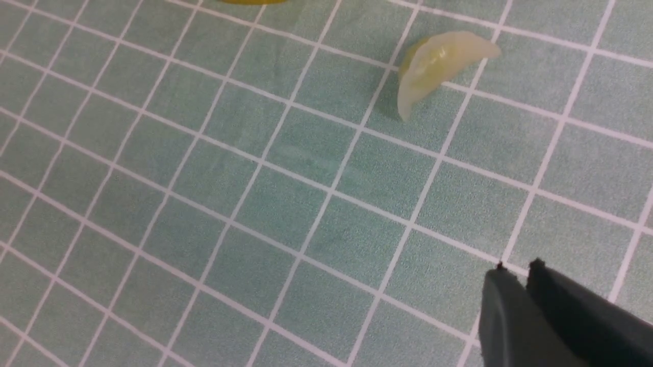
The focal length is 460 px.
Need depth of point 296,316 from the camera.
24.5cm or so.
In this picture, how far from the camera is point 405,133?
Estimated at 25.5cm.
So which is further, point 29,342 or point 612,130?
Point 29,342, by depth.
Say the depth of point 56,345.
Estimated at 27.9cm.
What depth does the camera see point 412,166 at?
About 25.0cm.
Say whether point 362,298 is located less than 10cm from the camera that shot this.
no
